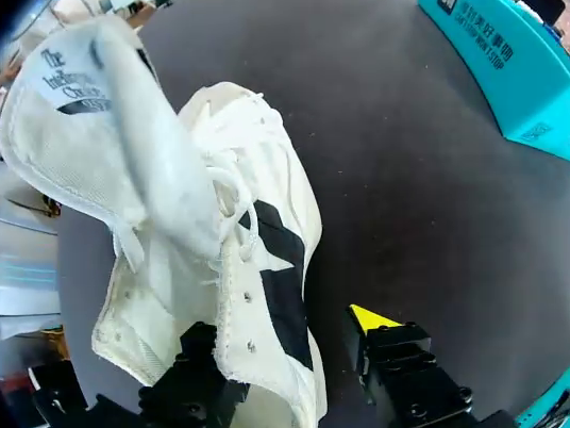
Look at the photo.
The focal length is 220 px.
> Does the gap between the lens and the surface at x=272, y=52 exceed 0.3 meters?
no
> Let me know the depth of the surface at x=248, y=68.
22.0 centimeters
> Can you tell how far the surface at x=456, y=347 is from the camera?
12.8 centimeters
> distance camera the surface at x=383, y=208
16.6 centimeters
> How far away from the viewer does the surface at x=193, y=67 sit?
23.6 centimeters
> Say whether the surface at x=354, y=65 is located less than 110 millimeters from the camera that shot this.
no
